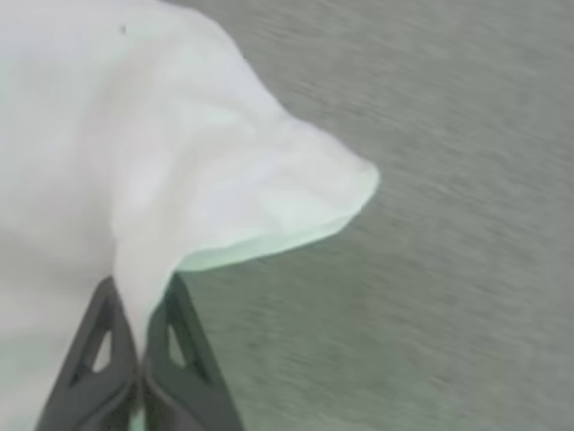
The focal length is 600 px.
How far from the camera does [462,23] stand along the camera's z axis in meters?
0.195

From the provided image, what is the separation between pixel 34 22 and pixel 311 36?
8.0cm

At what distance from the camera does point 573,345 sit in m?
0.190

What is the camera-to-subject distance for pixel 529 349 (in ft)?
0.601

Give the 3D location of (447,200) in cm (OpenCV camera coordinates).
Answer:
(4.2, -0.4, 18.0)

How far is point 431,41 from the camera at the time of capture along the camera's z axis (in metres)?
0.189

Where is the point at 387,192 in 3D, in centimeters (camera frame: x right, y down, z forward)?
(2.5, -0.6, 17.2)

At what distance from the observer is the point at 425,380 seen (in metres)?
0.168

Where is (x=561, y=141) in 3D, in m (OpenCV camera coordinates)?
(0.078, -0.022, 0.202)

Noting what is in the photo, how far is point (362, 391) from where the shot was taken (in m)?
0.161

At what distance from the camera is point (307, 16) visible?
172 mm

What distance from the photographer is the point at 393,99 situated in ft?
0.587

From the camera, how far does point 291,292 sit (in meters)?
0.157
